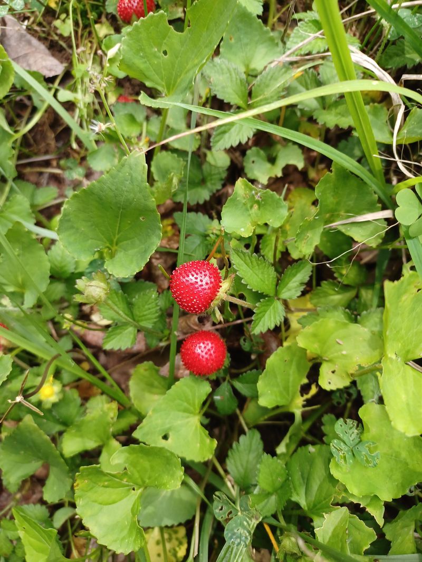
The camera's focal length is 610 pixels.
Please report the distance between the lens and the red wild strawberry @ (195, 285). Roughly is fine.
13 cm
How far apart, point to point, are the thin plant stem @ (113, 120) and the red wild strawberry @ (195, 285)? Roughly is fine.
5 cm
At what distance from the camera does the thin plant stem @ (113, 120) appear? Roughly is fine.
15 cm
